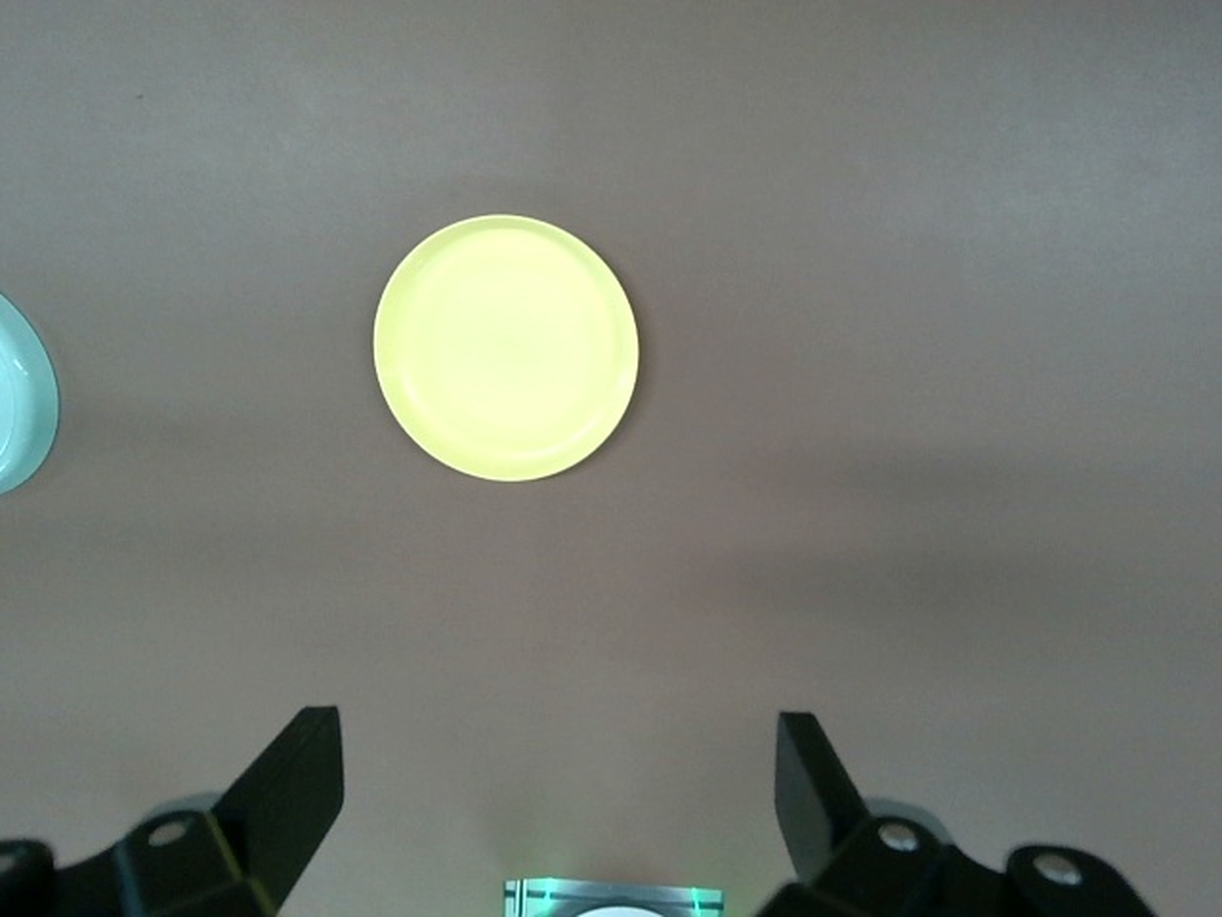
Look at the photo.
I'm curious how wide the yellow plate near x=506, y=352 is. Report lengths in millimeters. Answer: 186 mm.
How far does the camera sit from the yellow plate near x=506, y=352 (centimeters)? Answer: 53.1 cm.
